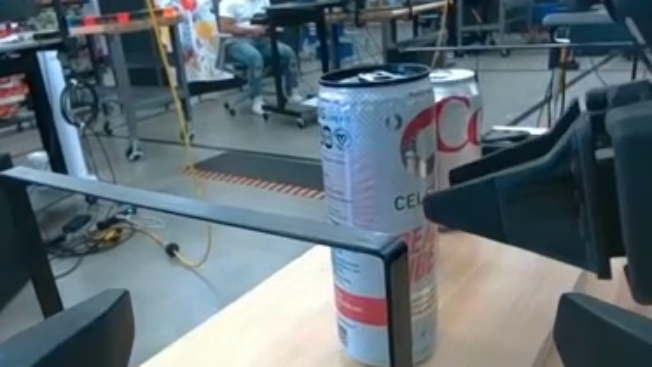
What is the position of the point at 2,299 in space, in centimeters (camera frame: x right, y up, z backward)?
(-137.5, -49.2, -229.5)

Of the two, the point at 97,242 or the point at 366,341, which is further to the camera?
the point at 97,242

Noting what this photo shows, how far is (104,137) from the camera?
4.521m

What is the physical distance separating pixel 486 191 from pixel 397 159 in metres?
0.054

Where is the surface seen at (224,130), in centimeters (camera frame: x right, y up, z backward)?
(-80.7, 41.7, -446.9)

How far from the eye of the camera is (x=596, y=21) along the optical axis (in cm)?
95.0

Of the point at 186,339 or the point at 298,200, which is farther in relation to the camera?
the point at 298,200

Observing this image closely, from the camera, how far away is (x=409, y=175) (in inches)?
11.06

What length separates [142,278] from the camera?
7.996 ft

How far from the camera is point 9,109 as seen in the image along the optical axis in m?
3.527

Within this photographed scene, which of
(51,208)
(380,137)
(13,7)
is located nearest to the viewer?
(380,137)

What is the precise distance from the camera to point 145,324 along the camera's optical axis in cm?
208.0

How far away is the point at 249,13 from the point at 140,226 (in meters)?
1.966

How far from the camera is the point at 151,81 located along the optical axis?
4696 mm

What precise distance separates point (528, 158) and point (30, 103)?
3.713 meters

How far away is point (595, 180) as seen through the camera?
0.646ft

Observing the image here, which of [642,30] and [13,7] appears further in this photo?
[13,7]

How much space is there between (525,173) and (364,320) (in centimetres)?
12.3

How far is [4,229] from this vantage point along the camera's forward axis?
2.391m

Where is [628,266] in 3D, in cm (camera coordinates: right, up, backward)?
(9.4, -2.6, -18.0)

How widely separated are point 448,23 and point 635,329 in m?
4.863

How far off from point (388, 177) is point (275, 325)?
131 mm

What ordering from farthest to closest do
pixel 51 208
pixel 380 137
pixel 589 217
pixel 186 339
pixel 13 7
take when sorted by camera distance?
pixel 51 208, pixel 13 7, pixel 186 339, pixel 380 137, pixel 589 217
